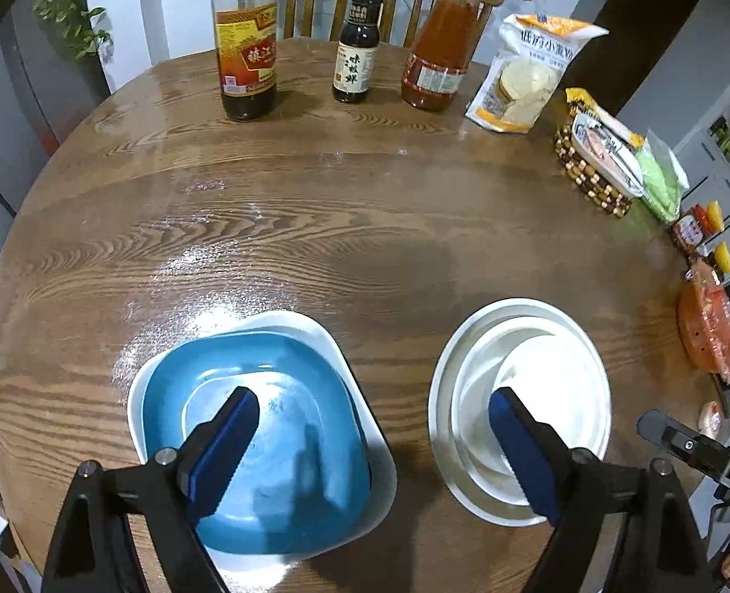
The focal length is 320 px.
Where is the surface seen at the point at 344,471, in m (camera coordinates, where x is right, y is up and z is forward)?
(-0.012, -0.097, 0.157)

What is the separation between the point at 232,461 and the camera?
0.084 metres

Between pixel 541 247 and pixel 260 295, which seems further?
pixel 541 247

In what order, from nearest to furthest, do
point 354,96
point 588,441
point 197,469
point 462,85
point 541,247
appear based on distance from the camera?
point 197,469, point 588,441, point 541,247, point 354,96, point 462,85

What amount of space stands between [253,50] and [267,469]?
0.335m

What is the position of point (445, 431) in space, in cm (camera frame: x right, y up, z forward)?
(4.0, -6.7, 14.4)

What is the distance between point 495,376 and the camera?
159 mm

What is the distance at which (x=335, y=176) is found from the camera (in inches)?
10.66

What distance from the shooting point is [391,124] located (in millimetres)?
318

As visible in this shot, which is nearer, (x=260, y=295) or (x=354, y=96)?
(x=260, y=295)

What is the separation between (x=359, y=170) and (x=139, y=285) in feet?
0.708

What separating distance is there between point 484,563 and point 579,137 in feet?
1.629

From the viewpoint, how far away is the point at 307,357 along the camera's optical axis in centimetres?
17.1

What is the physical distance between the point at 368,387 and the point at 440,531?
4.53 inches

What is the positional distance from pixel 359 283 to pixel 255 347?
91mm

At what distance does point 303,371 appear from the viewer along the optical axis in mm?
175

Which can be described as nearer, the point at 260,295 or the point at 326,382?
the point at 326,382

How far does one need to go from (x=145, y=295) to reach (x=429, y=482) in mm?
245

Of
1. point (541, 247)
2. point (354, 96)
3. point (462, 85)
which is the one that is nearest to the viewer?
point (541, 247)

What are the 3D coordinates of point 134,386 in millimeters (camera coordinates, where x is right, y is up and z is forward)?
(-140, -53, 148)

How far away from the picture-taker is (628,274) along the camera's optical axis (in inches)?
11.60

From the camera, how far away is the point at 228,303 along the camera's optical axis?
209 mm

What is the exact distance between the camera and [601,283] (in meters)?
0.277
